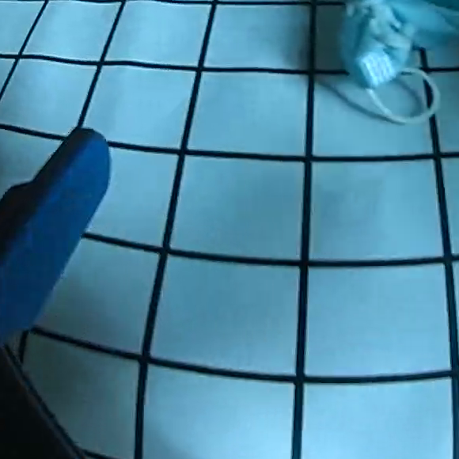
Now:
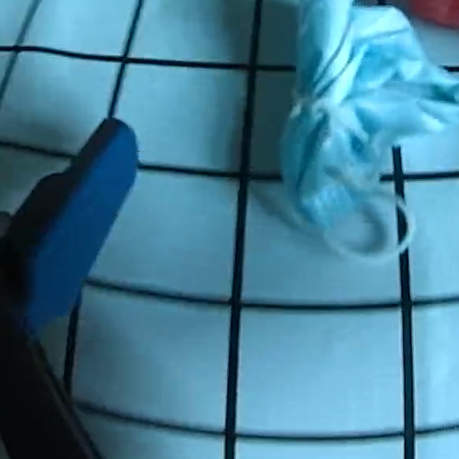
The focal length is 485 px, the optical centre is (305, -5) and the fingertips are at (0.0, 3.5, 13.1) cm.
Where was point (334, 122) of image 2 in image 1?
[377, 12]
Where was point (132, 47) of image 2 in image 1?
out of view
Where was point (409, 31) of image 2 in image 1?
out of view
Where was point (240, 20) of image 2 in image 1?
out of view
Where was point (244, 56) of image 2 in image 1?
out of view
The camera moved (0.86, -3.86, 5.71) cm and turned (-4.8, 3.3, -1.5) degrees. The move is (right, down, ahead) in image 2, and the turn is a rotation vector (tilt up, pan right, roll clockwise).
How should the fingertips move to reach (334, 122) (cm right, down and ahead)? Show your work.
Same point in image 1: (377, 12)
Lens distortion: small
Corrected for the turn = (377, 12) rotated by (4.8, -3.3, 1.5) degrees = (349, -27)
Disparity in y = -27 - 122 = -149 px
Pixels from centre = -27 - (-5) = -22 px
Depth = (focal length · move down - pixels from centre · move ahead) / disparity = (485 · (-3.86) - (-22) · 5.71) / (-149) = (-1872.1 - (-125.62)) / (-149) = -1746.48 / (-149) = 11.7 cm
Right of the camera = (x - centre x) · depth / focal length = (334 - 305) · 11.7 / 485 = 0.7 cm
Down from the camera = (y - centre y) · depth / focal length = (122 - (-5)) · 11.7 / 485 = 3.1 cm
Offset = (right, down, depth) - fingertips = (0.7, 3.1, 11.7) - (0.0, 3.5, 13.1) = (0.7, -0.4, -1.4) cm
Would closing now pinch that exact spot? yes
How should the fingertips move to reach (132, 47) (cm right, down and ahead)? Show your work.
Same point in image 1: out of view, so can't triangulate
Depth ≈ 16.1 cm
Right of the camera ≈ -6.0 cm
Down from the camera ≈ 1.8 cm
Offset = (right, down, depth) - fingertips = (-6.0, 1.8, 16.1) - (0.0, 3.5, 13.1) = (-6.0, -1.7, 3.0) cm
Would closing now pinch that exact spot? no
